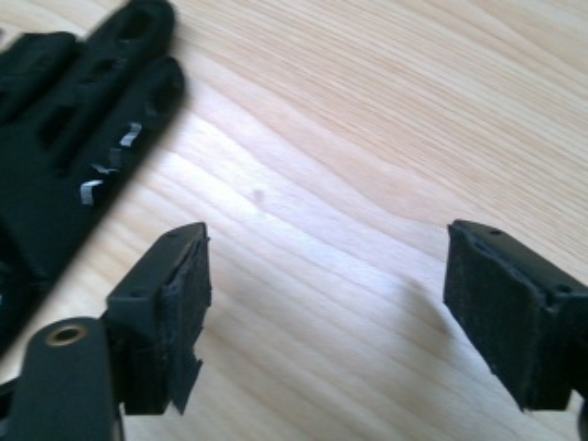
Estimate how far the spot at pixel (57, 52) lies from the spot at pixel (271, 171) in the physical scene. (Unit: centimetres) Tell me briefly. Straight line: 8.7 cm.
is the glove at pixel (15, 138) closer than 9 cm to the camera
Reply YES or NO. NO
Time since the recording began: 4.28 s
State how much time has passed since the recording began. 4.28 s
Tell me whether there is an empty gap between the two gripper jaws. Yes, there is.
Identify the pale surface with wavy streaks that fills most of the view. It is a light wooden surface, such as a tabletop.
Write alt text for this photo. Two black gripper jaws are open above a pale wood-grain surface, with a black, finger-shaped object at the upper left.
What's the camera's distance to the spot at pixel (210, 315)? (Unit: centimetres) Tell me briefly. The depth is 11.0 cm.
